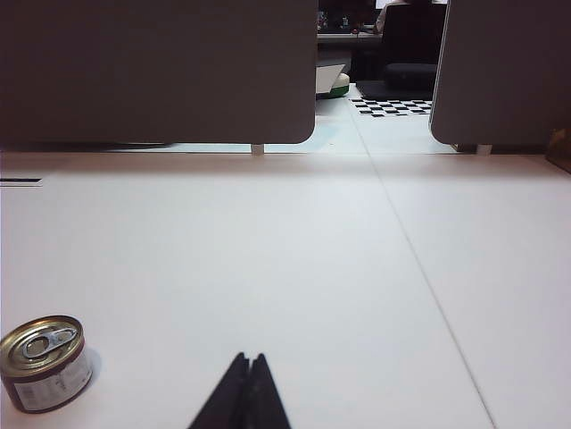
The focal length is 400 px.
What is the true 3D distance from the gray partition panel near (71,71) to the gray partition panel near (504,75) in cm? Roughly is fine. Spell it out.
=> Sixty-nine centimetres
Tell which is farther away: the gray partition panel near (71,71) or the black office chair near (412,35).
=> The black office chair
